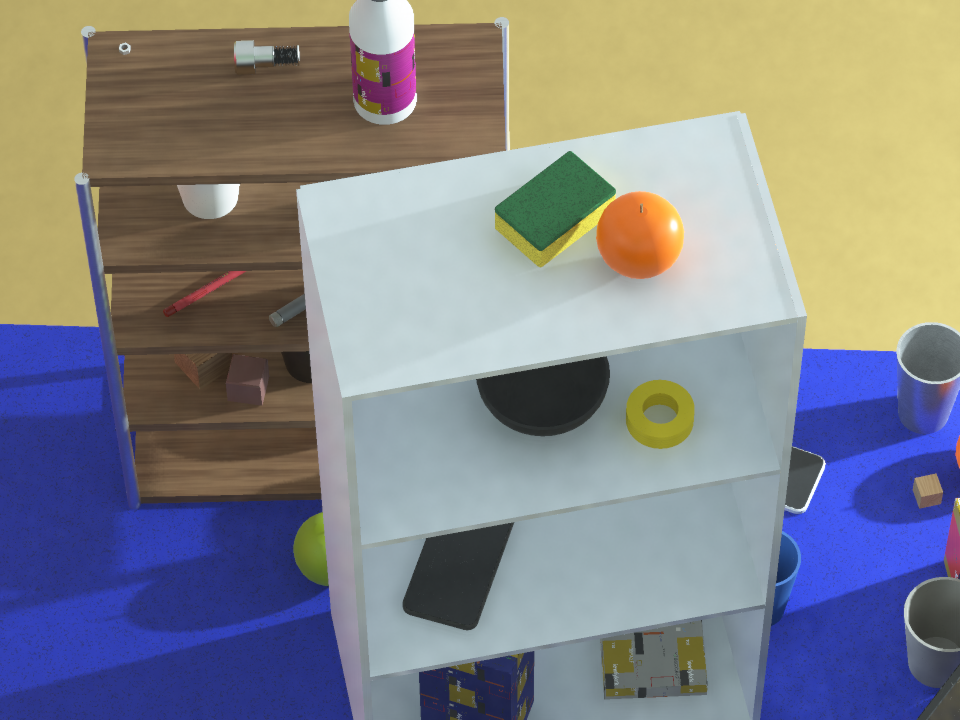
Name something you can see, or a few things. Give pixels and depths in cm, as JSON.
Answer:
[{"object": "sponge", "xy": [554, 208], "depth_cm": 316.1}]

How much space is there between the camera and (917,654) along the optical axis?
3.721 metres

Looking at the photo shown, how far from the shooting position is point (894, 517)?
388.0 centimetres

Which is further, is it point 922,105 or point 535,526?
point 922,105

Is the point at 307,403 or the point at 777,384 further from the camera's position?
the point at 307,403

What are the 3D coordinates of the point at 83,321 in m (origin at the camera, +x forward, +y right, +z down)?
(4.954, -0.518, -0.050)

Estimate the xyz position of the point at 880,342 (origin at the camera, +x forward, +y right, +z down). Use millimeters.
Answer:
(4927, 520, -23)

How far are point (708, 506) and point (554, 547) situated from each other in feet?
0.502

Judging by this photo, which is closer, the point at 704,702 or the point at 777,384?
the point at 777,384

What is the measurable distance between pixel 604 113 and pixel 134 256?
168.2 cm

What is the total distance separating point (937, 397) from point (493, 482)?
69.9 centimetres

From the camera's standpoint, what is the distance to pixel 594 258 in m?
3.170

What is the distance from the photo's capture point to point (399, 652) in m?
3.516

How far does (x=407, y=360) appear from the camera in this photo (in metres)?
3.116

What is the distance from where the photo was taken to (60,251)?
501.5 centimetres

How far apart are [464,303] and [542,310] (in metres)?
0.065

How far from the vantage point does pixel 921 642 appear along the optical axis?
3.689 metres

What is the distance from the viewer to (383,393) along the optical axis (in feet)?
10.186
